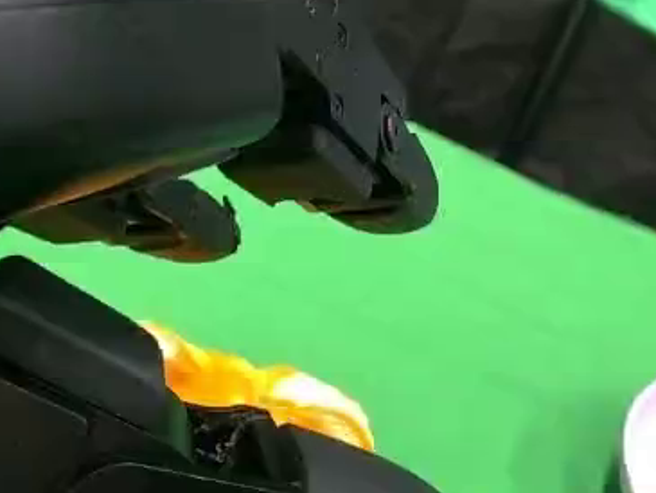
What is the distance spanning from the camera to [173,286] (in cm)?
30.9

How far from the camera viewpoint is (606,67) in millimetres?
900

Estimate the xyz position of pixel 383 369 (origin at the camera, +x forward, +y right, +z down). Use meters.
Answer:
(0.296, 0.023, 0.052)

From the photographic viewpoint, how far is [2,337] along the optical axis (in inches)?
3.25

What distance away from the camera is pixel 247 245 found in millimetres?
356

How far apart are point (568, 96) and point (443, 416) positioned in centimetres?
73.3

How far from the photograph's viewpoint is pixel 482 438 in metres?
0.275

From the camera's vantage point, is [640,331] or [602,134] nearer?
[640,331]

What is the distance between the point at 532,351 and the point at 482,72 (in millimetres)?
601

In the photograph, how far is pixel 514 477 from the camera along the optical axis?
0.854 feet

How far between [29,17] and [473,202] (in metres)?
0.442

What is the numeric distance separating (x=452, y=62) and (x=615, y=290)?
512mm

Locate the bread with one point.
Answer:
[254,402]

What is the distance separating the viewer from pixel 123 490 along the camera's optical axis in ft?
0.271

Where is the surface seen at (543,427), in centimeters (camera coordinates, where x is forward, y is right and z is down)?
(29.1, 8.9, 7.5)

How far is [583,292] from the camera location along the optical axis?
0.410 meters

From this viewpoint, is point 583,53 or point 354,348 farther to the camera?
point 583,53
